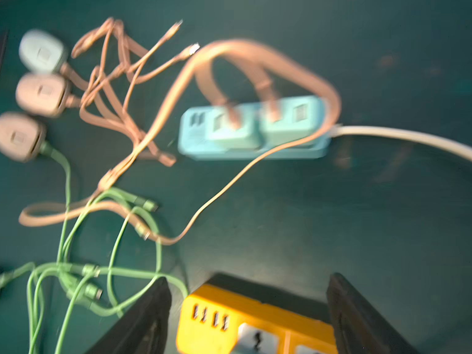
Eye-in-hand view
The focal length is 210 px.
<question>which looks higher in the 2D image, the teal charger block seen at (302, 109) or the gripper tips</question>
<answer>the teal charger block seen at (302, 109)</answer>
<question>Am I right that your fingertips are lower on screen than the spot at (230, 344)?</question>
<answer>no</answer>
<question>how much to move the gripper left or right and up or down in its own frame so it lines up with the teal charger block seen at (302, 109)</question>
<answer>right 43 mm, then up 58 mm</answer>
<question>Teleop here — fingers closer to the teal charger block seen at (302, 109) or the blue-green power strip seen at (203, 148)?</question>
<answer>the teal charger block</answer>
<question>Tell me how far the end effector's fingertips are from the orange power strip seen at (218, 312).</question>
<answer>121 mm</answer>
